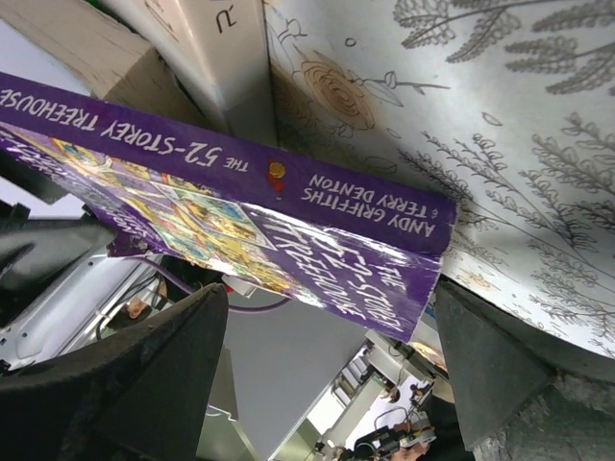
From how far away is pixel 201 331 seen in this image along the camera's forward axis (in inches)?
4.74

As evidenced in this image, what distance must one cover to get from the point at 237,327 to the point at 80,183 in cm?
254.9

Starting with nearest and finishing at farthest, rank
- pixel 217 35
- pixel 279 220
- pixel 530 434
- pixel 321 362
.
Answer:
pixel 530 434 → pixel 217 35 → pixel 279 220 → pixel 321 362

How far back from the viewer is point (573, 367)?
0.219ft

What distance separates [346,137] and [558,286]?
0.268 ft

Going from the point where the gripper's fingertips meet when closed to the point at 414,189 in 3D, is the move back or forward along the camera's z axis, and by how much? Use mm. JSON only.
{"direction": "back", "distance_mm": 34}

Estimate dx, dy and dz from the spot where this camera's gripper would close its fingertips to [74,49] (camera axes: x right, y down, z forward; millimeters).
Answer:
(-101, -92, 22)

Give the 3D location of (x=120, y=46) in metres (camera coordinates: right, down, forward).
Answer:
(-0.072, -0.071, 0.164)

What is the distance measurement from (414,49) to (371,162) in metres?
0.068

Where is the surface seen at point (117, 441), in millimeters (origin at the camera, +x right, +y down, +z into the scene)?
(-34, 38, 75)

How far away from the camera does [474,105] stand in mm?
79

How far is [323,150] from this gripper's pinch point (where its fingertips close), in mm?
59

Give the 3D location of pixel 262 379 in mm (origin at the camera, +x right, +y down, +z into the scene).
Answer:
(-261, 884, 2464)

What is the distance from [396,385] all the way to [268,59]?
1.045 metres

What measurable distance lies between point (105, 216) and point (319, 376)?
2.334 meters

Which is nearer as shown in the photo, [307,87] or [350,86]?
[350,86]

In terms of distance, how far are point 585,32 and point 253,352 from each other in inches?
103.35

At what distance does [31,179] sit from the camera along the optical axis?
0.901 ft

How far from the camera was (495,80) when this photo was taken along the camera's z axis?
0.069 meters

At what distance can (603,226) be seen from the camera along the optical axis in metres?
0.080

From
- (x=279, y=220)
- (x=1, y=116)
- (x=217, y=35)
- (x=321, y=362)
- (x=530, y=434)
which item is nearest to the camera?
(x=530, y=434)

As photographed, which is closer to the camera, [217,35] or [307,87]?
[217,35]

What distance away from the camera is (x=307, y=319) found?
8.309ft

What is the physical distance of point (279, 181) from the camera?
12.2 cm

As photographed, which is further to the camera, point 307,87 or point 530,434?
point 307,87

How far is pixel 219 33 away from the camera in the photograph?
10.3 cm

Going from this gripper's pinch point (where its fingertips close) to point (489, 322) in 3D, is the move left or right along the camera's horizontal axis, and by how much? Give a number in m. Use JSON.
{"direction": "right", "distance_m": 0.035}
